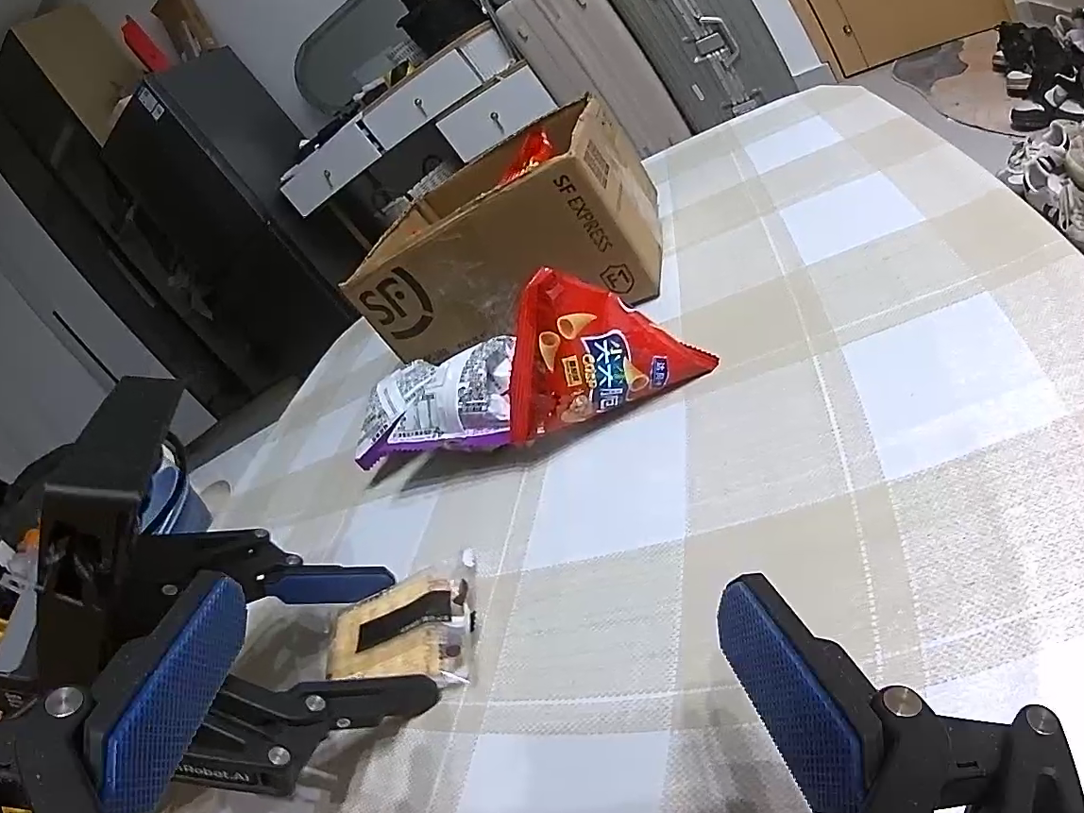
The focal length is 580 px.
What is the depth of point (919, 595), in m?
0.144
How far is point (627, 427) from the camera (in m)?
0.289
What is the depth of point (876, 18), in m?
1.403
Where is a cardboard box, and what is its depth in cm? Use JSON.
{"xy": [442, 281], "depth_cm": 38.8}
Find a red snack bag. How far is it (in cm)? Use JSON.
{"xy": [588, 354], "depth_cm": 28.2}
